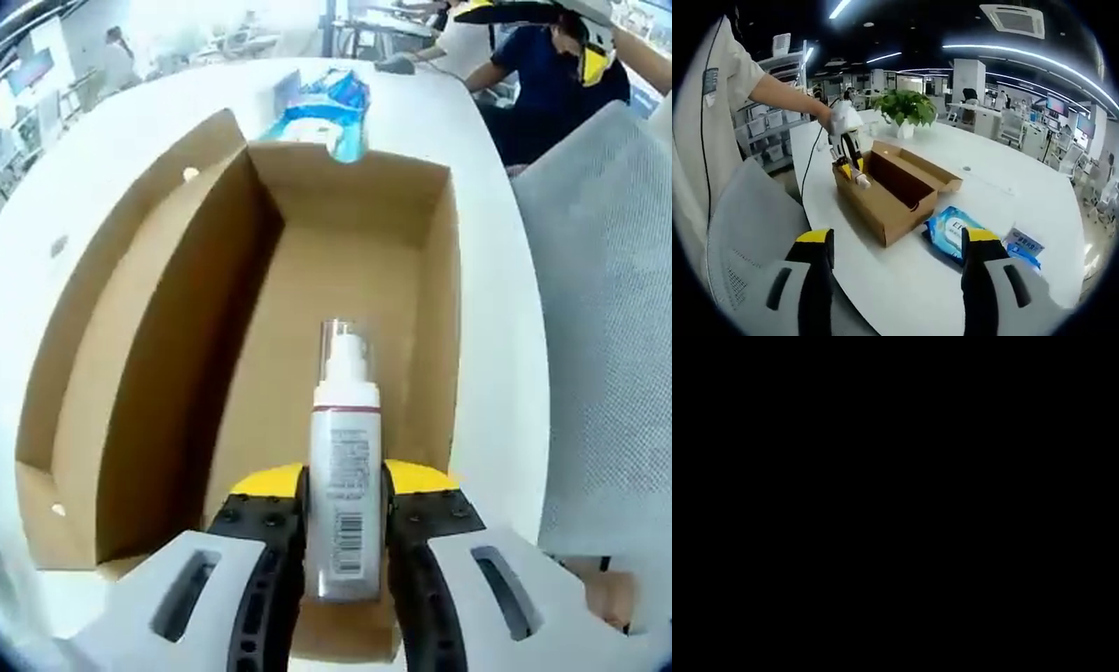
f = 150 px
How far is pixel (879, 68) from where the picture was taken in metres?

5.68 metres.

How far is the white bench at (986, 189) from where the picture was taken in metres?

0.45 metres.

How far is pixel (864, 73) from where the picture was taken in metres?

5.80 metres.

